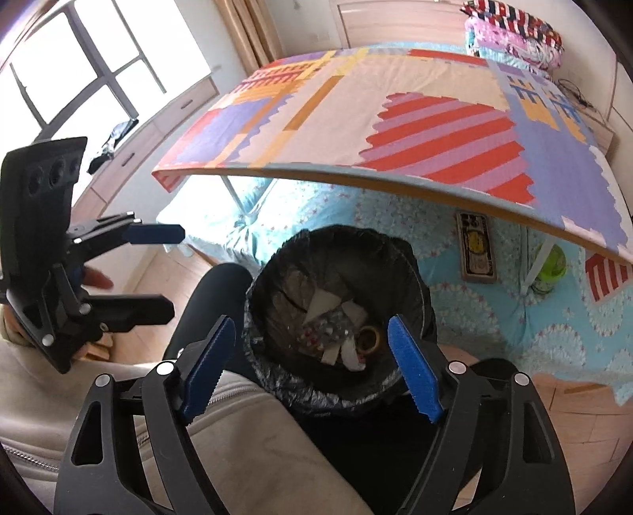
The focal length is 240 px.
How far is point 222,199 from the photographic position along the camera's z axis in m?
0.708

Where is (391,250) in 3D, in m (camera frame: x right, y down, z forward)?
(0.092, -0.010, 0.285)

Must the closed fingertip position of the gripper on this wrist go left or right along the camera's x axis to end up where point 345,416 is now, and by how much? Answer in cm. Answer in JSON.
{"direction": "right", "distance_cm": 3.1}

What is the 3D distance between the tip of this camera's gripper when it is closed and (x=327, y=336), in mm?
268

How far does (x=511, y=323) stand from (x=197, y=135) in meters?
0.688

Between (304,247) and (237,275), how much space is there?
23.8 centimetres

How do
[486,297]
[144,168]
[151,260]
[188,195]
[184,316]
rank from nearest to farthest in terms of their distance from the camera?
[486,297], [184,316], [188,195], [144,168], [151,260]

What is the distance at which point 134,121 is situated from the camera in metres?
1.086

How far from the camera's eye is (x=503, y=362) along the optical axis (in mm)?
298

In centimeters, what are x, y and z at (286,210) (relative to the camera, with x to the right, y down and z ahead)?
(-7.1, -11.8, 58.1)

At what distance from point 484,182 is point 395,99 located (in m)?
0.183

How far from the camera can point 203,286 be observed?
47.7 cm

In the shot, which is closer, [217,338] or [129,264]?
[217,338]

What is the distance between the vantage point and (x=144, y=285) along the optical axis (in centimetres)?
130.6

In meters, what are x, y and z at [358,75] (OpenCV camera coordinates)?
(0.076, -0.324, 0.336)

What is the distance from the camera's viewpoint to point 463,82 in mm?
260

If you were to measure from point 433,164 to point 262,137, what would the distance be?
0.734 feet

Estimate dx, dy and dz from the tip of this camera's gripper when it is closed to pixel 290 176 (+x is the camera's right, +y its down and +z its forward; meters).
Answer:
(-0.028, -0.124, 0.119)

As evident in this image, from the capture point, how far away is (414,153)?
0.683ft

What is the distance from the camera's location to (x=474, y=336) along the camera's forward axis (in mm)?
342

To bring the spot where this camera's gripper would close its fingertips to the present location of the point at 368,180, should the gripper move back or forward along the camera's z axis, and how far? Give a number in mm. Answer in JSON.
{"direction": "forward", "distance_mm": 80}

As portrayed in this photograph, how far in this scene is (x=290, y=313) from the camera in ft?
1.229

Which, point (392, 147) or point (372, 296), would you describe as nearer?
point (392, 147)

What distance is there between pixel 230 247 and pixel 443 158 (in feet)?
1.749

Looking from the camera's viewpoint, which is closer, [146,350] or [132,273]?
[146,350]

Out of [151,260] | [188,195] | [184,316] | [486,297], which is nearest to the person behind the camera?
[486,297]

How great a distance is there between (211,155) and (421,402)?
38.2 cm
